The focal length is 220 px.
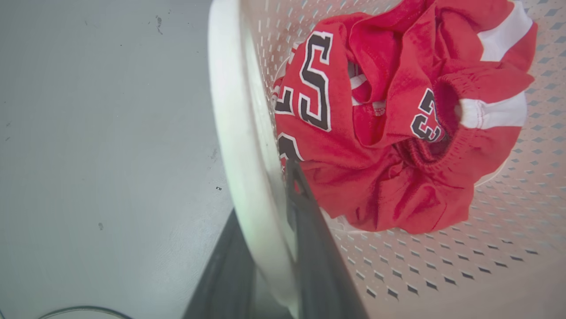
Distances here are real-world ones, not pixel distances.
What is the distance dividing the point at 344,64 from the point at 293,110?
0.177 feet

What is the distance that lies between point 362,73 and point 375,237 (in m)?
0.143

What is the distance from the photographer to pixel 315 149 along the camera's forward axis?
7.22 inches

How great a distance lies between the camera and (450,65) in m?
0.164

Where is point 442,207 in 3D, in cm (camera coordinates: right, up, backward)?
(13.7, -4.6, -18.0)

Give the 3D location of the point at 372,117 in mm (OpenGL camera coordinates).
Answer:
(75, 29, -177)

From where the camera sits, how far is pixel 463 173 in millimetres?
177

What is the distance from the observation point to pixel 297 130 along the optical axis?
187 millimetres

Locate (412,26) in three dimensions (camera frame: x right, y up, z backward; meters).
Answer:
(0.098, 0.094, -0.158)

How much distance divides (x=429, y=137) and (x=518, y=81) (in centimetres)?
7.4

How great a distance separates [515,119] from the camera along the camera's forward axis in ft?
0.519

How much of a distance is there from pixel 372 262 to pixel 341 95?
0.435ft

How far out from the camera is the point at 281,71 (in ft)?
0.659

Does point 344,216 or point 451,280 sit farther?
point 344,216

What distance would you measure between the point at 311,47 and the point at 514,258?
0.217 metres

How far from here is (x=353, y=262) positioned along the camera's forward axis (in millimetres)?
172

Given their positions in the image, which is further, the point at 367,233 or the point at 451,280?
the point at 367,233

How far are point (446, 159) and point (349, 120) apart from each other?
0.285 ft

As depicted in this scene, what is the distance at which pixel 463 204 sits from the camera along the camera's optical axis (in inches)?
7.22

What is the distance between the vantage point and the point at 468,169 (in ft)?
0.574
